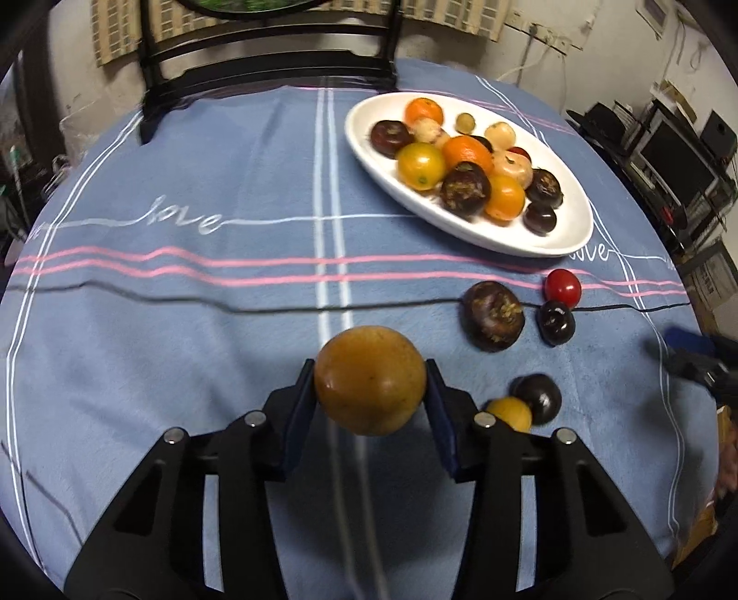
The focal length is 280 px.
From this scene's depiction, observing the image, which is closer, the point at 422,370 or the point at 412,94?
the point at 422,370

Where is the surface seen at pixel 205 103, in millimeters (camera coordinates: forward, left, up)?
(283, 229, 266)

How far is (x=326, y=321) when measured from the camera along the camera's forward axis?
0.517 ft

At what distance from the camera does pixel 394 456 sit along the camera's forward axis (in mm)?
126

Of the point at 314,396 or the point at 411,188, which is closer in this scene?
the point at 314,396

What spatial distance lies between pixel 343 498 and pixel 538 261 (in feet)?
0.723

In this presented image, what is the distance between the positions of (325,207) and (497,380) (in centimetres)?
16.6

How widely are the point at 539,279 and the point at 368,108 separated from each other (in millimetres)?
226

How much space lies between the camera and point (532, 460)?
6.3cm

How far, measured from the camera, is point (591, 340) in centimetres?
17.1

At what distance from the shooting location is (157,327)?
0.134 metres

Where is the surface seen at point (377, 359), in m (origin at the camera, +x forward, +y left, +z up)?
(0.100, -0.003, -0.024)

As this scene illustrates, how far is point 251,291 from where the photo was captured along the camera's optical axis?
16.0 centimetres

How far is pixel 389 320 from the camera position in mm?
163

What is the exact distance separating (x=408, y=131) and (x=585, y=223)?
187mm

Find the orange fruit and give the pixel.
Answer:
[369, 379]

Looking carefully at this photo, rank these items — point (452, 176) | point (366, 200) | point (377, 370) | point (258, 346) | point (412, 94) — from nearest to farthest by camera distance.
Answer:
point (377, 370) < point (258, 346) < point (452, 176) < point (366, 200) < point (412, 94)

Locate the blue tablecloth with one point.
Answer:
(207, 323)

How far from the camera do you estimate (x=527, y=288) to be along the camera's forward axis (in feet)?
0.620
